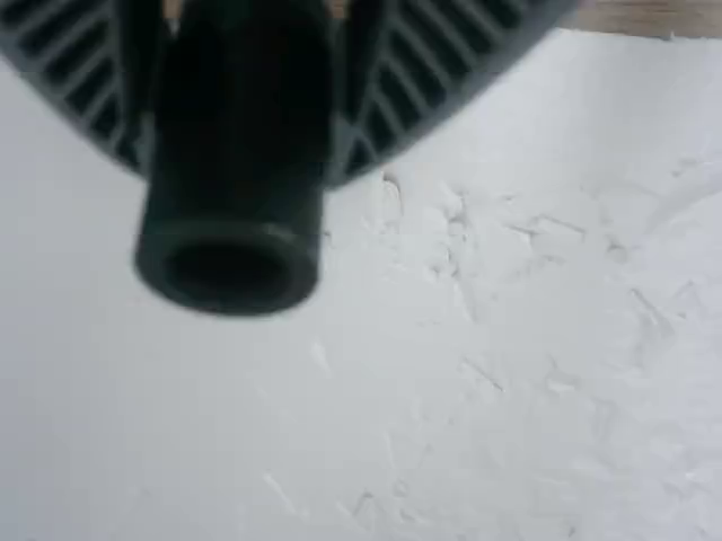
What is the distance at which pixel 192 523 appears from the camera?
0.266 m

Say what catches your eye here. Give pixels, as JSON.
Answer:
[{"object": "black sleeve", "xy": [235, 215]}]

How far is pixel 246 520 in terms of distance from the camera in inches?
10.41

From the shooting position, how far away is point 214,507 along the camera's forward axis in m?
0.265
